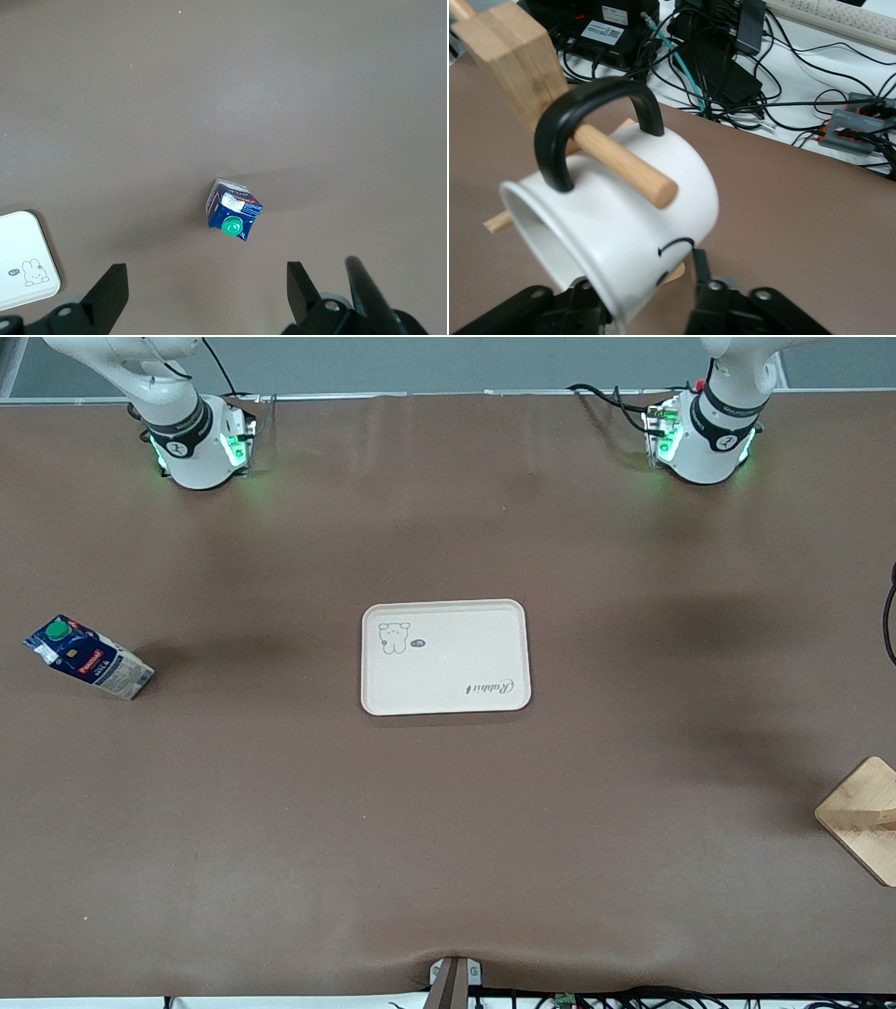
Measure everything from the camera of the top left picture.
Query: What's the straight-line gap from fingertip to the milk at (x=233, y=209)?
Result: 26.9 centimetres
